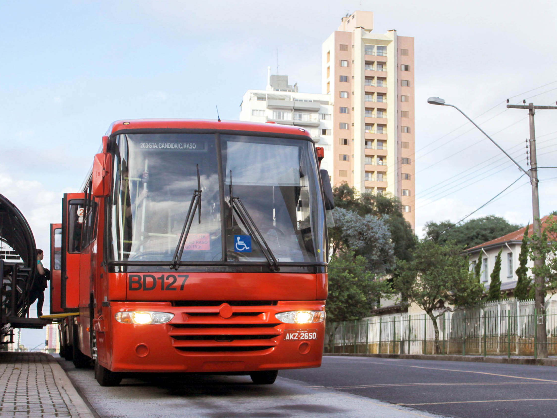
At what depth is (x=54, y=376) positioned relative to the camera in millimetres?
11299

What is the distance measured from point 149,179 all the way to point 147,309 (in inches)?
59.2

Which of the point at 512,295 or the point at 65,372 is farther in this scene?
the point at 512,295

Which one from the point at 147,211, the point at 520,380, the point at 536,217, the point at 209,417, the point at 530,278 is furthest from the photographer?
the point at 530,278

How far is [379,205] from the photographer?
247 feet

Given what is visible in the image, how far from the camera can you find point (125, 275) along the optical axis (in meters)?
8.34

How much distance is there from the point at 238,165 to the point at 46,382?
3941 millimetres

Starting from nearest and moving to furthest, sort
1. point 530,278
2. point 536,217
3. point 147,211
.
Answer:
point 147,211 → point 536,217 → point 530,278

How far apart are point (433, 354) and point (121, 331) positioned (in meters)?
26.2

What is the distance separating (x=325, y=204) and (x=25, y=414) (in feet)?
13.7

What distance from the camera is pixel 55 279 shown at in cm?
1585

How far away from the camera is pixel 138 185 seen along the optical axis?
8809mm

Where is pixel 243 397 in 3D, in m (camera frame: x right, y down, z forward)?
(-0.41, 2.19, 9.08)

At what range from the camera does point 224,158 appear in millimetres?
9127

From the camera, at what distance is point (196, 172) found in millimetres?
8972

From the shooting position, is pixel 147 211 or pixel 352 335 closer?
pixel 147 211

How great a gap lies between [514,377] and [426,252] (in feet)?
93.6

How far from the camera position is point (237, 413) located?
7591mm

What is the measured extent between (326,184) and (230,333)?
224 cm

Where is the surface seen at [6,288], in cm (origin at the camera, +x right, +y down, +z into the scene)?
(-531, 155, 1523)

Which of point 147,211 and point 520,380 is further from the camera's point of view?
point 520,380

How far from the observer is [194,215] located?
870 cm

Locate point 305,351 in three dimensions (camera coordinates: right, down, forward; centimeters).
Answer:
(30, 158, 869)
